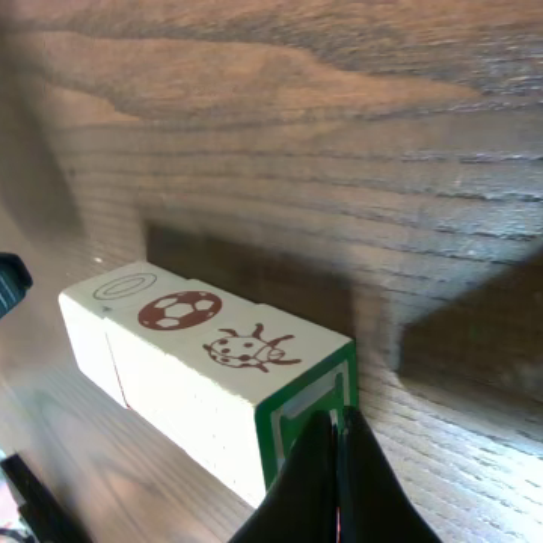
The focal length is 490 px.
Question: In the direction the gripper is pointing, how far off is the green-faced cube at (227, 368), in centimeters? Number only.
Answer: 1.2

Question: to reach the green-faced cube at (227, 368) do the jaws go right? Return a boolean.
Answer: false

